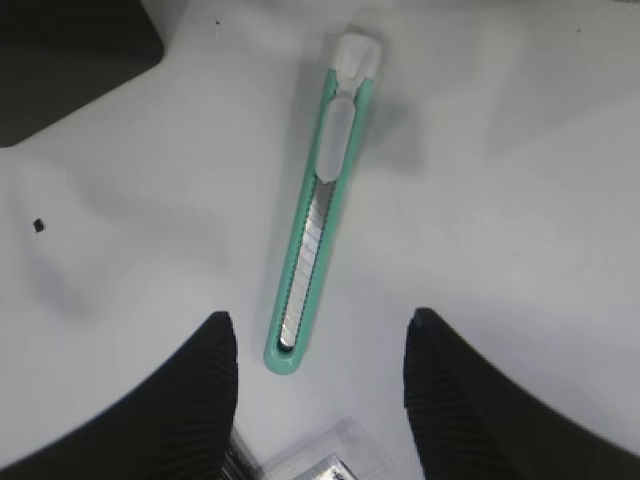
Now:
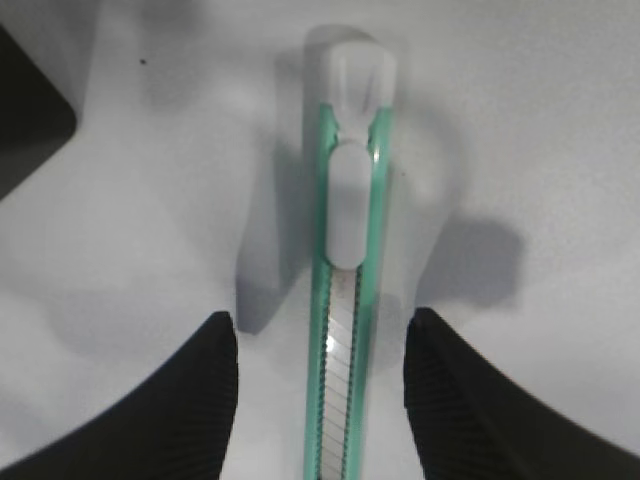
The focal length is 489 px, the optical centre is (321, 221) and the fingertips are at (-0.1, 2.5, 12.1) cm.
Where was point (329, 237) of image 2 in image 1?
[318, 155]
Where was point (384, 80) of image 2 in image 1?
[371, 60]
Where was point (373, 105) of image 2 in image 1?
[362, 74]
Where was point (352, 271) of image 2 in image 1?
[329, 184]
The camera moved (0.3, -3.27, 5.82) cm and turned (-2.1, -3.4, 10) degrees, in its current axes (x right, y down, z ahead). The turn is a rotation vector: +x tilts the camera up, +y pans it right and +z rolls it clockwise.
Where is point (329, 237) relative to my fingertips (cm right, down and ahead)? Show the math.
In image 1: (318, 155)
Lens distortion: small
Corrected for the turn = (318, 155) rotated by (2.1, 3.4, -10) degrees = (334, 136)
Shift in y = 136 - 237 = -101 px
Pixels from centre = 136 - 221 = -85 px
Depth = (focal length * move down - pixels from centre * move ahead) / shift = (489 * (-3.27) - (-85) * 5.82) / (-101) = (-1599.03 - (-494.7)) / (-101) = -1104.33 / (-101) = 10.9 cm
Right of the camera = (x - centre x) * depth / focal length = (329 - 321) * 10.9 / 489 = 0.2 cm
Down from the camera = (y - centre y) * depth / focal length = (237 - 221) * 10.9 / 489 = 0.4 cm
Offset = (right, down, depth) - fingertips = (0.2, 0.4, 10.9) - (-0.1, 2.5, 12.1) = (0.3, -2.1, -1.2) cm
Between the fingers? no
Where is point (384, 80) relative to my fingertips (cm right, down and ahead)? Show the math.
In image 1: (371, 60)
Lens distortion: small
Corrected for the turn = (371, 60) rotated by (2.1, 3.4, -10) degrees = (370, 30)
Shift in y = 30 - 80 = -50 px
Pixels from centre = 30 - 221 = -191 px
Depth = (focal length * move down - pixels from centre * move ahead) / shift = (489 * (-3.27) - (-191) * 5.82) / (-50) = (-1599.03 - (-1111.62)) / (-50) = -487.41 / (-50) = 9.7 cm
Right of the camera = (x - centre x) * depth / focal length = (384 - 321) * 9.7 / 489 = 1.2 cm
Down from the camera = (y - centre y) * depth / focal length = (80 - 221) * 9.7 / 489 = -2.8 cm
Offset = (right, down, depth) - fingertips = (1.2, -2.8, 9.7) - (-0.1, 2.5, 12.1) = (1.3, -5.3, -2.4) cm
Between the fingers? no
